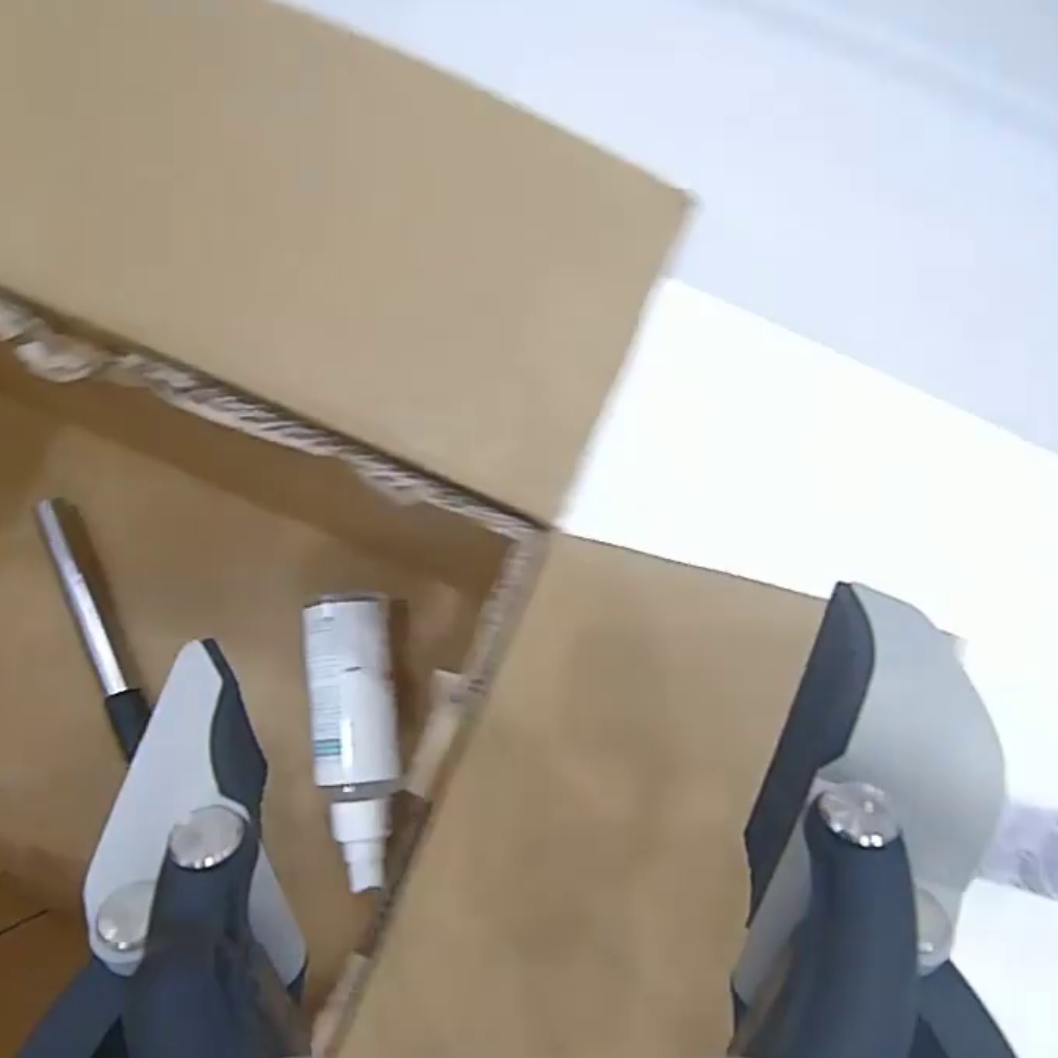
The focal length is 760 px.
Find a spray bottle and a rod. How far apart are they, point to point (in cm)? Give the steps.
Spray bottle: pixel (348, 706), depth ≈ 34.1 cm
Rod: pixel (88, 620), depth ≈ 35.8 cm
Offset in the image plane ≈ 13.4 cm
Depth offset = 35.8 − 34.1 = 1.7 cm
Straight-line distance = √(offset in the image plane² + depth offset²) = √(13.4² + 1.7²) = 13.5 cm
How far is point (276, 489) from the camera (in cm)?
34.3
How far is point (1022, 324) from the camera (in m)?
1.200
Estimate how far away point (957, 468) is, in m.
0.436
